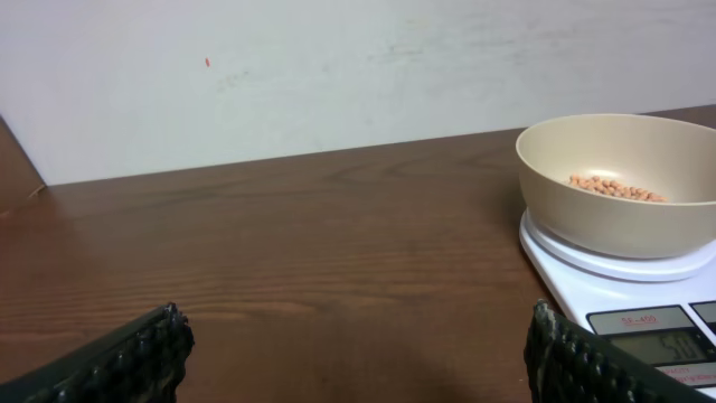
Input: Move the jaws to point at the display: how far each way?
(A) 19.7 centimeters to the right, 11.4 centimeters up
(B) 19.7 centimeters to the right, 11.4 centimeters down
(C) 19.7 centimeters to the left, 11.4 centimeters down
(D) 19.7 centimeters to the left, 11.4 centimeters up
Output: B
Input: Which of the white digital scale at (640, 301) and the bowl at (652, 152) is closer to the fingertips?
(A) the white digital scale
(B) the bowl
Output: A
Input: What's the approach-axis offset to the display from the fingertips?
(A) 21.1 centimeters
(B) 9.7 centimeters
(C) 46.2 centimeters
Output: B
